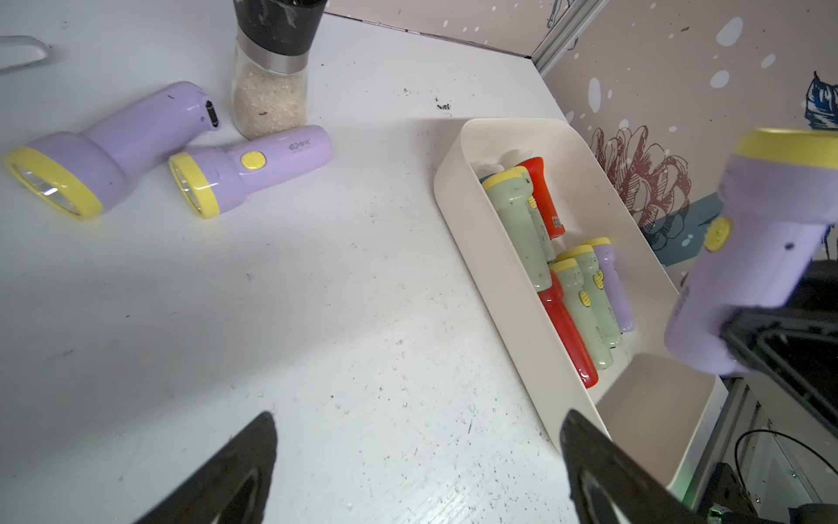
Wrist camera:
Pointing the fingers straight at the lilac flashlight at pixel 216,175 calls for a shift of 14.1 cm to the left and 4.2 cm up.
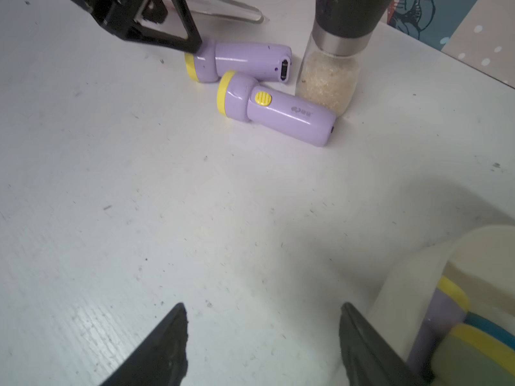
Pointing the fingers straight at the lilac flashlight at pixel 247,102 calls for a shift of 1.9 cm to the left and 6.5 cm up.
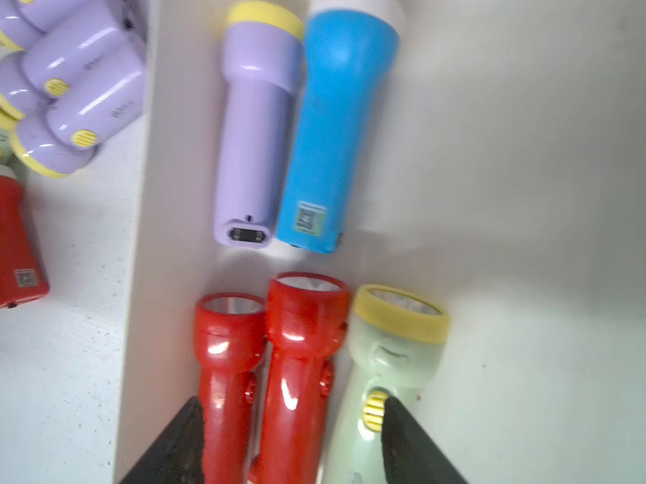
Pointing the fingers straight at the blue flashlight at pixel 351,40 calls for a shift of 2.5 cm to the right and 10.7 cm up.
